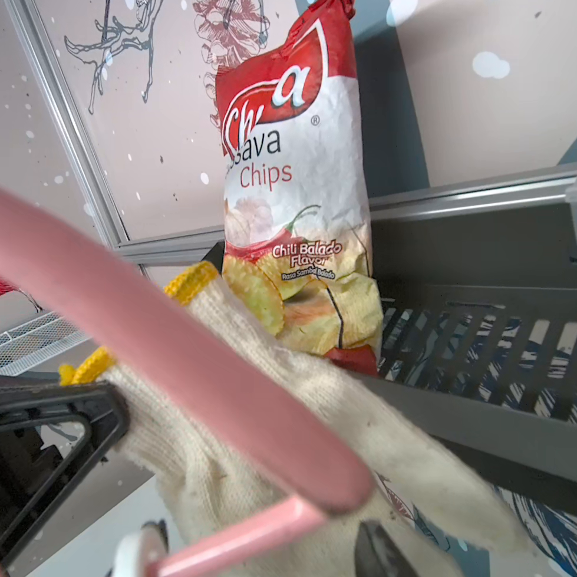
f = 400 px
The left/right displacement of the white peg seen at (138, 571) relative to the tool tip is 2.3 centimetres to the left.
